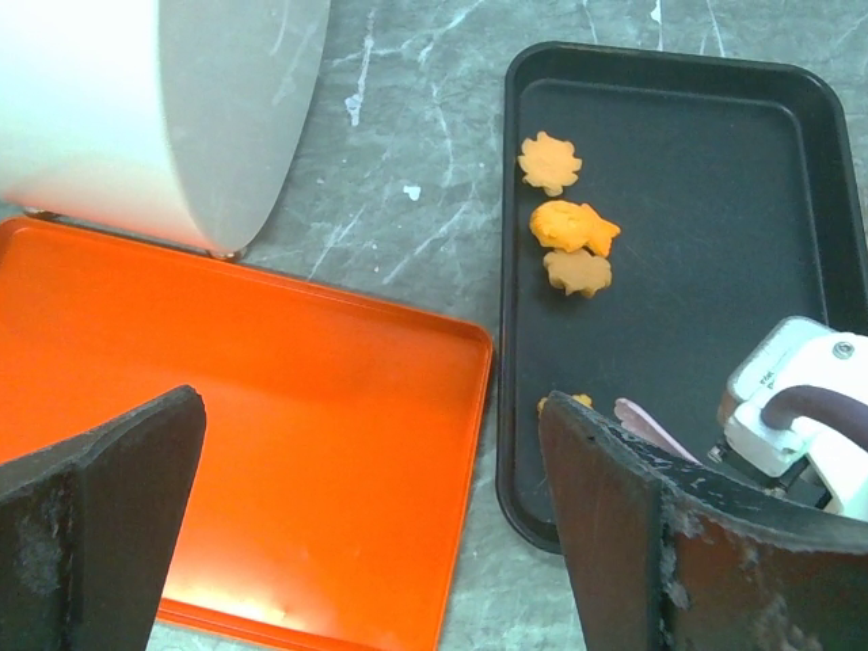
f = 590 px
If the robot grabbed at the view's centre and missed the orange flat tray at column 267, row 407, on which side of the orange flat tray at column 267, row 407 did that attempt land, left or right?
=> right
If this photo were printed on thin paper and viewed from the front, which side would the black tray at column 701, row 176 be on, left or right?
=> right
